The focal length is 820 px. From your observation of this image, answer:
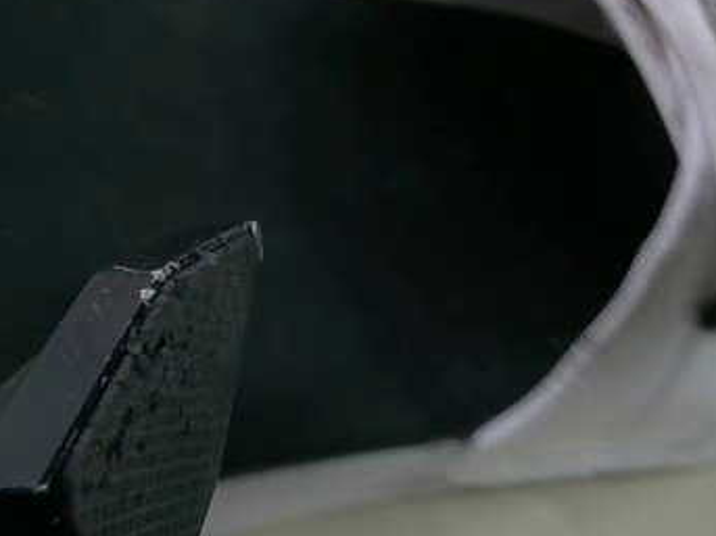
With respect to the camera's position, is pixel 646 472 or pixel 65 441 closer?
pixel 65 441

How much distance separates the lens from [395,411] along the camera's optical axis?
12.0 cm

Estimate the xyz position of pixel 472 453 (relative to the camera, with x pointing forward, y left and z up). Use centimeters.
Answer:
(12.8, -1.8, -2.8)

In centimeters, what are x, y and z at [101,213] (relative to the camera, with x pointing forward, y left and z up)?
(11.0, 3.2, 0.7)

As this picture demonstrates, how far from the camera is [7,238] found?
102mm

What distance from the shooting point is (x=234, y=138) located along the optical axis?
127 mm

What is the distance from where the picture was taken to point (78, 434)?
0.064 meters

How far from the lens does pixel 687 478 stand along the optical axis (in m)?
0.162

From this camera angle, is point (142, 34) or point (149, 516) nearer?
point (149, 516)

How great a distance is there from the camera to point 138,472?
0.236 feet

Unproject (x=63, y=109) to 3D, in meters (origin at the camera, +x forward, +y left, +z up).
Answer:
(0.115, 0.039, 0.022)

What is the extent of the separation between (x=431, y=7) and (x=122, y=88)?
0.071m

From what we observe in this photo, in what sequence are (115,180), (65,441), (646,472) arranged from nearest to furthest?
(65,441), (115,180), (646,472)

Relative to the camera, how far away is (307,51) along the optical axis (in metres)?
0.144

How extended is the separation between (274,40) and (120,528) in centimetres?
9.4

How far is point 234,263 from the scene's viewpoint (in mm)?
95

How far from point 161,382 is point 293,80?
0.076m

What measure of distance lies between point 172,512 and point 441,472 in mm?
60

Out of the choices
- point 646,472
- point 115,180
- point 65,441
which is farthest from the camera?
point 646,472

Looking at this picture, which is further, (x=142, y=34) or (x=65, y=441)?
(x=142, y=34)

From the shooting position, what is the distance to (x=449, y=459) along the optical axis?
0.420ft

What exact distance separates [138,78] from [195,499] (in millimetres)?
66
